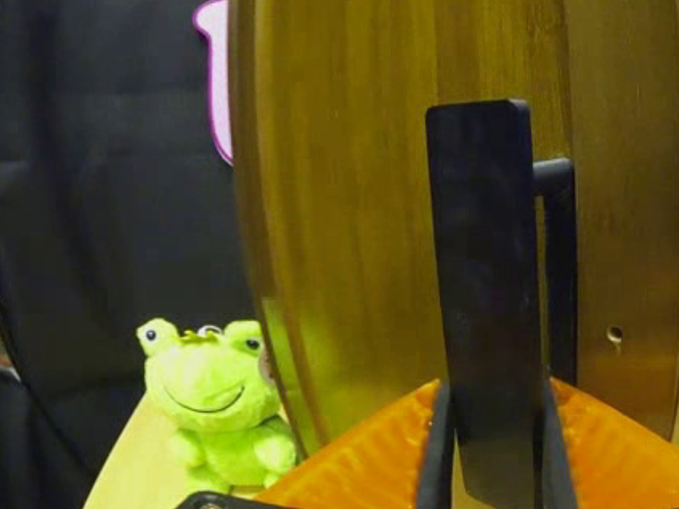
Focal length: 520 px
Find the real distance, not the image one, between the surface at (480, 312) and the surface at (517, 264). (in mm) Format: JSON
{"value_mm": 17}
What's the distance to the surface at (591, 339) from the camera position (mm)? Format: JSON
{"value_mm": 132}
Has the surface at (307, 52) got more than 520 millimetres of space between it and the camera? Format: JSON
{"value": false}
